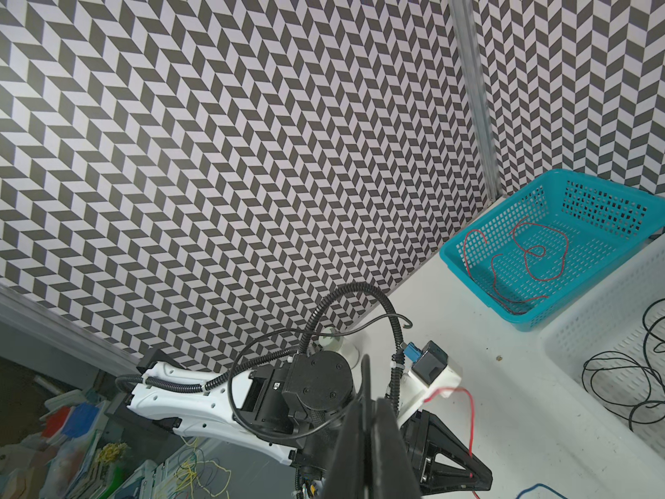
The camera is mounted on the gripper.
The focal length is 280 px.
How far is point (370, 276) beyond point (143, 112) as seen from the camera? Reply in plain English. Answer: Roughly 318 mm.
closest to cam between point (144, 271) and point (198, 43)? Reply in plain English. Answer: point (198, 43)
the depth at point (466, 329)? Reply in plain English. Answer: I'd say 614 mm.
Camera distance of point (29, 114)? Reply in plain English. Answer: Roughly 446 mm.
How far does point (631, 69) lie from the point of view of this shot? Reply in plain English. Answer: Approximately 412 mm.
